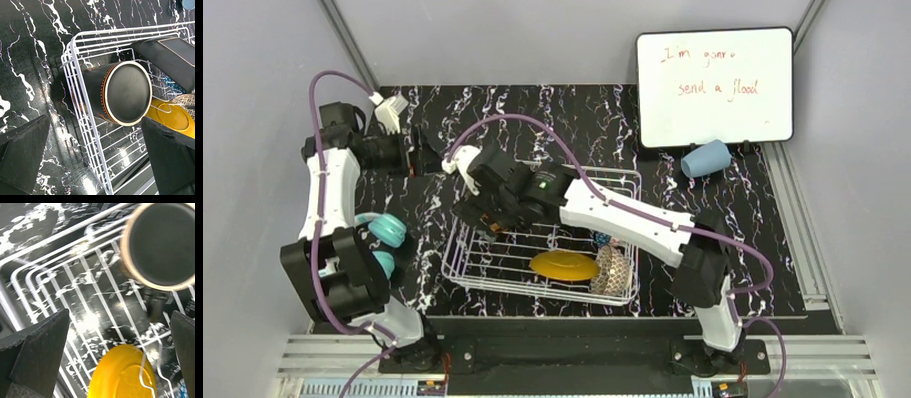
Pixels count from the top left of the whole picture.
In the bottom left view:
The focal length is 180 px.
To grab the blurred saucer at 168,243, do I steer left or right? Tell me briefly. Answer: My answer: right.
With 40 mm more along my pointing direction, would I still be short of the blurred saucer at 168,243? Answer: yep
